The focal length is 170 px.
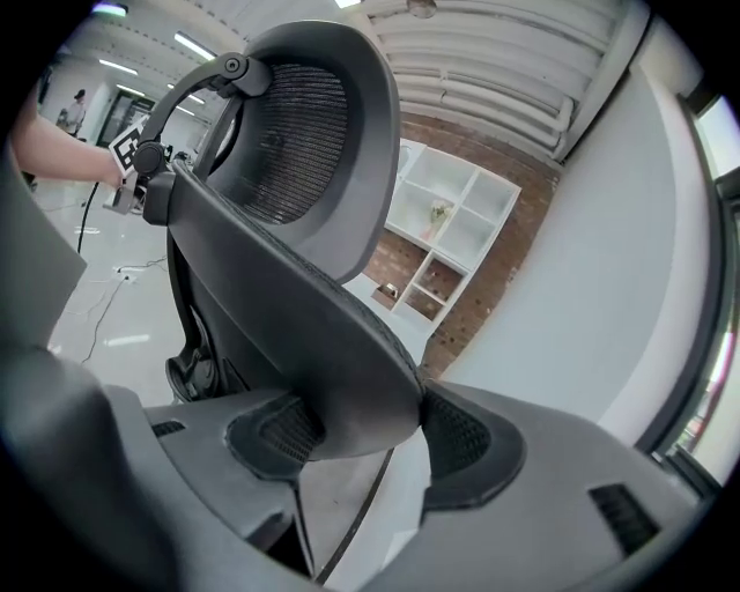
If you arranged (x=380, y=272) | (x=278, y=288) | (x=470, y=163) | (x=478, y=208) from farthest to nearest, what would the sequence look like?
(x=380, y=272) → (x=478, y=208) → (x=470, y=163) → (x=278, y=288)

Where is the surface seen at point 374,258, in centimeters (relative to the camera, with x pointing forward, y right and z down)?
(151.2, 2.3, -30.6)

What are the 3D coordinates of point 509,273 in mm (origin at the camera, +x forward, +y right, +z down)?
(1114, 1037, -150)

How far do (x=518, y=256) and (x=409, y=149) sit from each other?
1131 millimetres

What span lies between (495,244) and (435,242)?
56.5 centimetres

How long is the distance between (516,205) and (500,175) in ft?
0.964

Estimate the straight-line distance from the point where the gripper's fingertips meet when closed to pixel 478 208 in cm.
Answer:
143.8

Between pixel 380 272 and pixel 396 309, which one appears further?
pixel 380 272

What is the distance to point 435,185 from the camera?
49.66 inches

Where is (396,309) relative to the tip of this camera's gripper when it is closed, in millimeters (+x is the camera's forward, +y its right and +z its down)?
(1057, 172, 55)

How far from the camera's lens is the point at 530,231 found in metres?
1.035

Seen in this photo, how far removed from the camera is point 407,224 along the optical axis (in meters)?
1.302

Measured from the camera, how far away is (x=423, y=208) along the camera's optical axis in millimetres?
1238

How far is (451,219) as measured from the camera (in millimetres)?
978

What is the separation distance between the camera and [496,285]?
115.3 cm

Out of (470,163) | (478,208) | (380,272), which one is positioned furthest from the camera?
(380,272)

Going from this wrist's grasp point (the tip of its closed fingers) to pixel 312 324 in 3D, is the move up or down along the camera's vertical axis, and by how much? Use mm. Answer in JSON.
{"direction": "up", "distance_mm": 42}

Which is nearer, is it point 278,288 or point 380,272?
point 278,288

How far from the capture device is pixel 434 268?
1.321m

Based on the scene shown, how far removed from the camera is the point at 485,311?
1185 millimetres

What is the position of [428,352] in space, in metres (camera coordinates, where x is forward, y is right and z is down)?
(1.346, 0.463, 0.479)

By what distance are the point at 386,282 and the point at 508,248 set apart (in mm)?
1012

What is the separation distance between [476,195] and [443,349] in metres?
1.205

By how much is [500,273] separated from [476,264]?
39.7 centimetres

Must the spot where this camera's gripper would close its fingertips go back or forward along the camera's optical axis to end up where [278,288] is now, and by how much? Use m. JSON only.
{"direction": "back", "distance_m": 0.048}

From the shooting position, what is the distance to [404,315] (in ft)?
4.024
